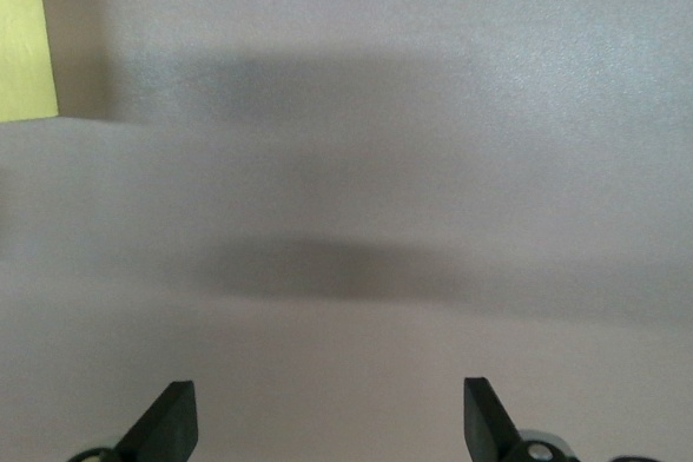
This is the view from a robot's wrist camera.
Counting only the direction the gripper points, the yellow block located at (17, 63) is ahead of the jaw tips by 2.8 inches.
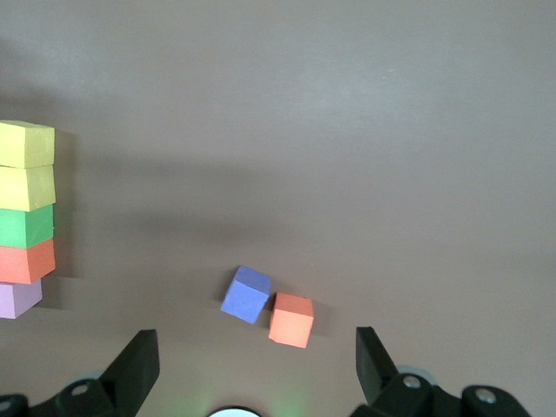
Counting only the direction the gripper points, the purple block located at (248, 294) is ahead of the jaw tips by 13.8 inches.
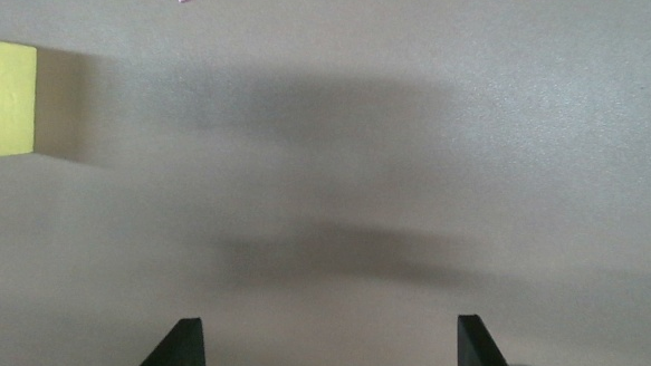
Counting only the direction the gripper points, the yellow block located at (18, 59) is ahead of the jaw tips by 3.7 inches.
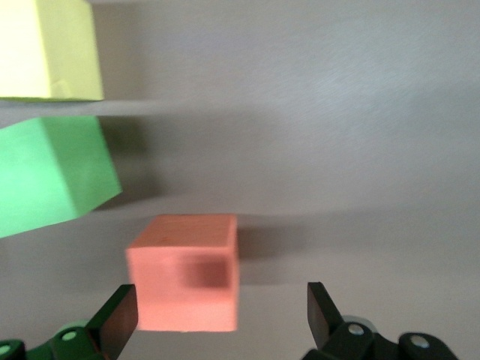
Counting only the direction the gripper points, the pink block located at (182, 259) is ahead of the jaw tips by 0.3 inches.
